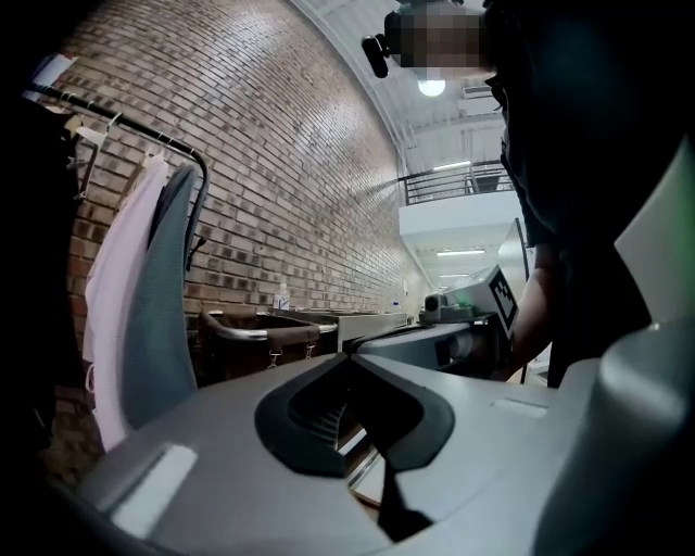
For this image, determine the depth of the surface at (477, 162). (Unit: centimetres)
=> About 250.1 centimetres from the camera.
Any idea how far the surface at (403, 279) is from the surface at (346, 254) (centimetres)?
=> Roughly 211.7 centimetres.
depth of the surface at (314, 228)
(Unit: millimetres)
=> That's 1094 millimetres.
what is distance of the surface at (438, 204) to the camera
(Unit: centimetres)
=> I'd say 274.2 centimetres.
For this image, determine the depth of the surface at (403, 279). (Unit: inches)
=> Close to 126.2 inches.
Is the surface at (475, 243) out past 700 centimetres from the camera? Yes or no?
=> No
